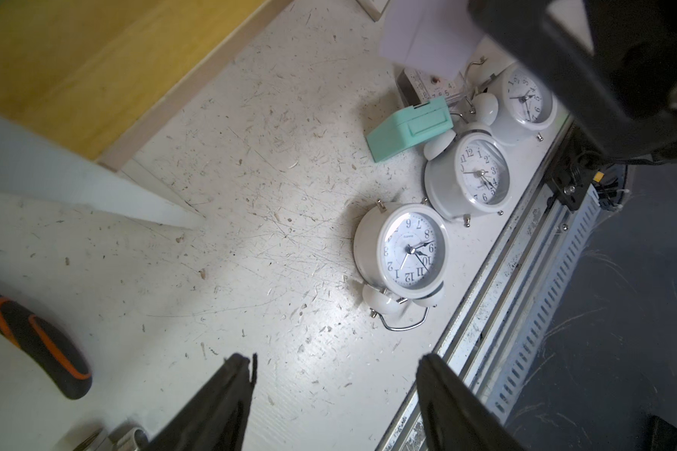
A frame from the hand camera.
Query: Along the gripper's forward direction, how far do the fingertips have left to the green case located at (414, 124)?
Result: 170 mm
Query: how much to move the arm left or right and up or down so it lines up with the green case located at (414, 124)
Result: right 68 mm; up 60 mm
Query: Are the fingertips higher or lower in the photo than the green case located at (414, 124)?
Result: lower
